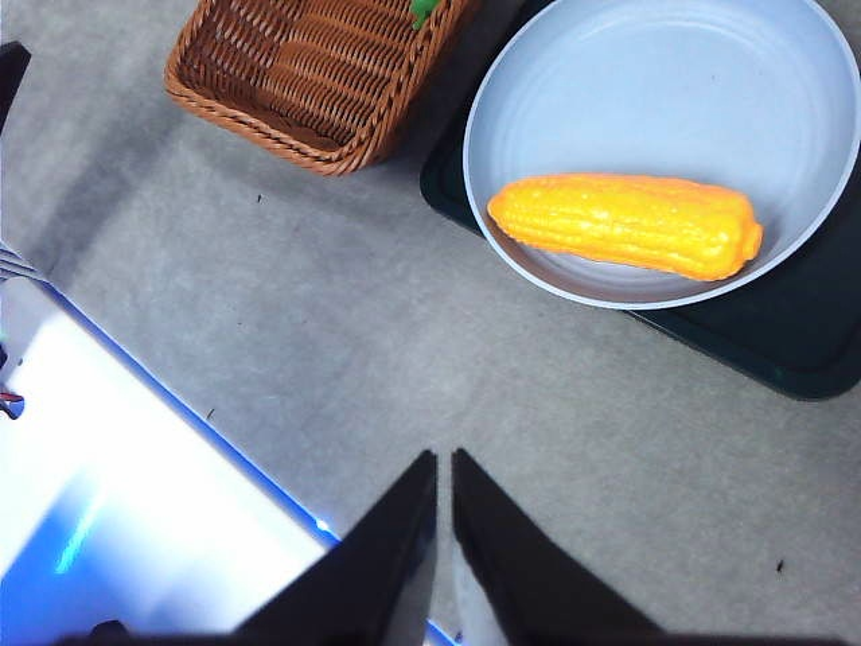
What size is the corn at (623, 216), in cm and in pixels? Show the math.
Physical size ≈ 13.0 cm
Opposite edges: (499, 193), (760, 243)
Size in the image = sqrt((760 - 499)^2 + (243 - 193)^2) = 266 px
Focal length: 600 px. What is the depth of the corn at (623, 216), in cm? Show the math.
Distance from the camera = focal length * physical size / size in the image = 600 * 13.0 / 266 = 29.3 cm
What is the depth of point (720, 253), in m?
0.275
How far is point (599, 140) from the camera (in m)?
0.354
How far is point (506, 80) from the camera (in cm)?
36.5
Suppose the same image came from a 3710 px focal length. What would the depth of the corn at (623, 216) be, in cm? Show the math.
Distance from the camera = focal length * physical size / size in the image = 3710 * 13.0 / 266 = 181.3 cm
